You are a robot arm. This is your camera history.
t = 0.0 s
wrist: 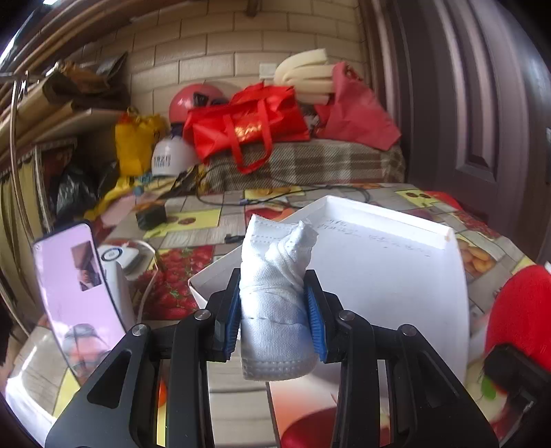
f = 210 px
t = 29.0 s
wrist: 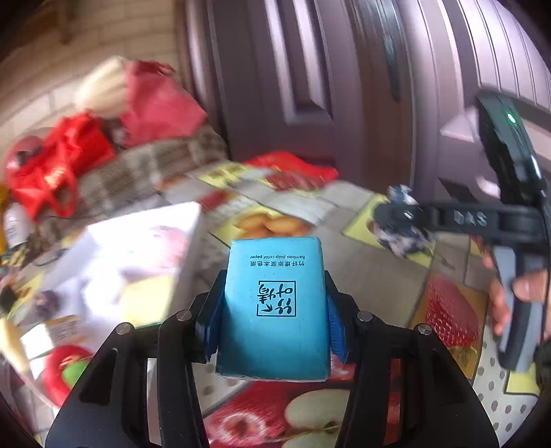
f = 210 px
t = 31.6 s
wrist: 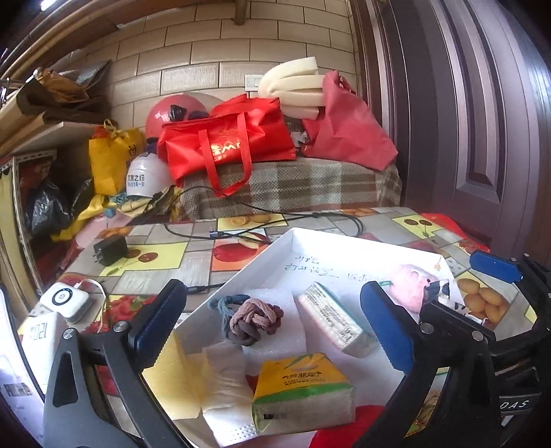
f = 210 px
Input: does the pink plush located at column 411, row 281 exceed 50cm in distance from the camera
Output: No.
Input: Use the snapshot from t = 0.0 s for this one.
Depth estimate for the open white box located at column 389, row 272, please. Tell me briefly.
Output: Close to 24.0cm.
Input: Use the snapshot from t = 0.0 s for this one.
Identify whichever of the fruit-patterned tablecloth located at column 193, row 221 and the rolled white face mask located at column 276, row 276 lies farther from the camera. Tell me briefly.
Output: I think the fruit-patterned tablecloth.
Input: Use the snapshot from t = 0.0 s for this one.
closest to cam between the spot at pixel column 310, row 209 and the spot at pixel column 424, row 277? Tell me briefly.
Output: Pretty sure it's the spot at pixel column 424, row 277.
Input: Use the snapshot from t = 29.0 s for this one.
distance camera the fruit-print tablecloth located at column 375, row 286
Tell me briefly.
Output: 18.1cm.
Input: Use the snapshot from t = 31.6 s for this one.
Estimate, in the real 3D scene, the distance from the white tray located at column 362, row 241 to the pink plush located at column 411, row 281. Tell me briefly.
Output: About 10.6cm, straight-line.
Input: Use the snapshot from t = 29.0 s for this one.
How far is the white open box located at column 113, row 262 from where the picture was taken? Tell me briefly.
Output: The white open box located at column 113, row 262 sits about 25.9cm away.
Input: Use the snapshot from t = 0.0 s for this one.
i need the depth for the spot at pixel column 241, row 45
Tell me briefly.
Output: It's 74.0cm away.
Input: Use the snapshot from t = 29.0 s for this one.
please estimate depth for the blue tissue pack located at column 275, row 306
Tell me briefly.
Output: I'd estimate 9.0cm.
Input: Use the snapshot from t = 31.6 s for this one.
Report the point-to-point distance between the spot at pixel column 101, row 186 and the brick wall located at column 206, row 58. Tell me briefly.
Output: Straight line: 70.3cm.
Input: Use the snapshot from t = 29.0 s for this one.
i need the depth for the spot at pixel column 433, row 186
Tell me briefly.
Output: The camera is 43.3cm from the spot at pixel column 433, row 186.
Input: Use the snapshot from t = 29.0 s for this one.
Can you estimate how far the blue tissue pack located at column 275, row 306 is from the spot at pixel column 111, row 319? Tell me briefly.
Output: It's about 20.8cm.
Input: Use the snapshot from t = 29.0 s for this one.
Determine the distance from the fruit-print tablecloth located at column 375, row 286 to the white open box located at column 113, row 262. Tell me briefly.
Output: Approximately 35.3cm.
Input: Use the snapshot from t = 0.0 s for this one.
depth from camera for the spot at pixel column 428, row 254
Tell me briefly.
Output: Close to 26.4cm.
